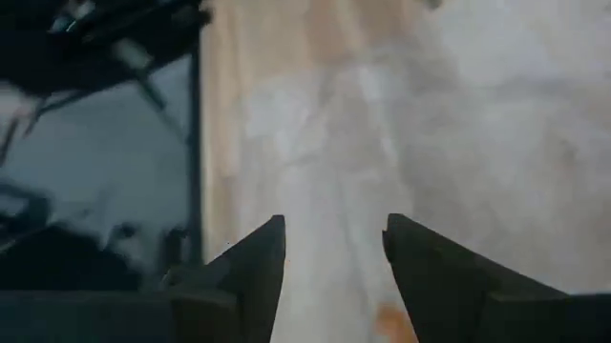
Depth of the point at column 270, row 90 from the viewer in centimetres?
Approx. 36.3 centimetres.
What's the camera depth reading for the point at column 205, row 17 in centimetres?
Approx. 47.2 centimetres.
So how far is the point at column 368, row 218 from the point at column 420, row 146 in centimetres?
Approx. 7.9 centimetres.
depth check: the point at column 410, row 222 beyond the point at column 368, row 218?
No.
